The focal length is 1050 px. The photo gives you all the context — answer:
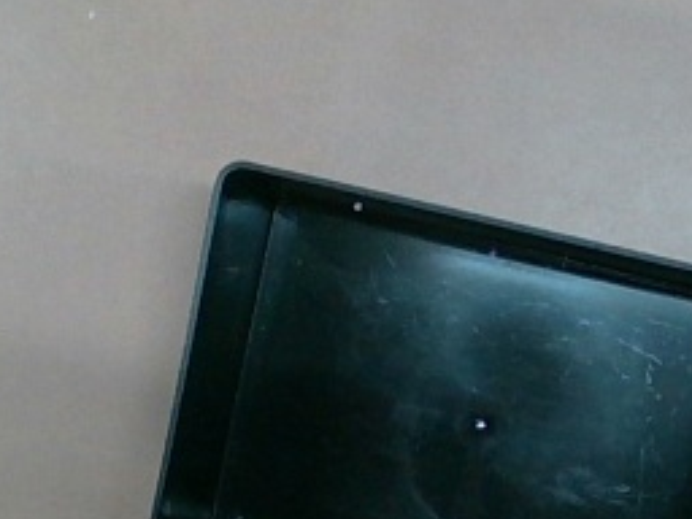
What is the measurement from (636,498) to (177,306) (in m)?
0.312

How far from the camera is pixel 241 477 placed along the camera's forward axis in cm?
66.3

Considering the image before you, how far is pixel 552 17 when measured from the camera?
2.095 ft

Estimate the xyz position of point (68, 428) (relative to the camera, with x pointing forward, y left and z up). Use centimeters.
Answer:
(68.1, 17.6, -10.9)

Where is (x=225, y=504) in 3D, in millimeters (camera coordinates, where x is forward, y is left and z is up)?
(665, 77, -156)

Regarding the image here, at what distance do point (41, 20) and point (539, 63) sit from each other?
30.5cm

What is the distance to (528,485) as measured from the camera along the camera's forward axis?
0.636m

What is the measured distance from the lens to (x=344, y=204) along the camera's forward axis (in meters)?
0.620

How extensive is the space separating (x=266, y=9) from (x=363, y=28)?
6.0 centimetres

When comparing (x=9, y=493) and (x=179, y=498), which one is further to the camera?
(x=9, y=493)

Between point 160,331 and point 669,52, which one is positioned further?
point 160,331

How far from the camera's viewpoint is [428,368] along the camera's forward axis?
2.121ft

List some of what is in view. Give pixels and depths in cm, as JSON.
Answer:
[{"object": "box", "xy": [479, 450], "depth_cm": 64.1}]

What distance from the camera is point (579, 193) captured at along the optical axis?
634mm

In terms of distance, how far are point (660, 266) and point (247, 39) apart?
0.938 ft

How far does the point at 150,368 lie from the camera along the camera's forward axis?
674 mm

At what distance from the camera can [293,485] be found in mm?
658
